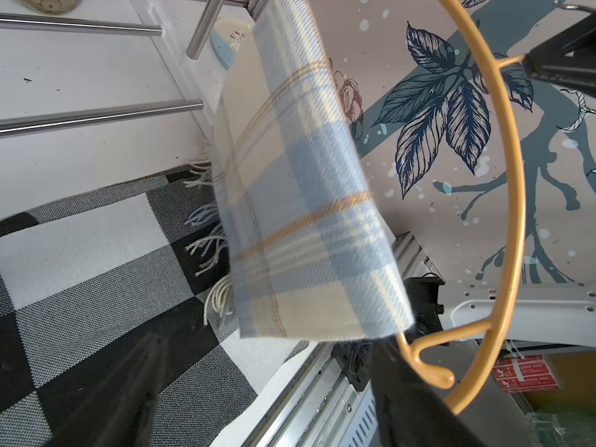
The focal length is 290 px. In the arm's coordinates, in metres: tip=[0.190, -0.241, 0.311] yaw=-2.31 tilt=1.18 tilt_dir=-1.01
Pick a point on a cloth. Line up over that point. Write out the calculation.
Cloth: pixel (313, 266)
Where the gripper would land: (110, 391)
Gap right in the image ≈ 0.089 m
Gap up in the image ≈ 0.069 m
Image right, in the arm's axes = (cos(yaw), sin(yaw)) = (cos(-2.31), sin(-2.31)) = (-0.674, -0.739)
Image up, in the arm's axes = (-sin(yaw), cos(yaw)) = (0.739, -0.674)
Move = gap right × image right + gap up × image up = 0.089 × (-0.674, -0.739) + 0.069 × (0.739, -0.674) = (-0.009, -0.112) m
Goal = tip + move = (0.190, -0.241) + (-0.009, -0.112) = (0.181, -0.353) m
Distance to move = √((-0.009)² + (-0.112)²) = 0.112 m
Lined up before the move (within 0.02 m)? 0.112 ≥ 0.02, so no
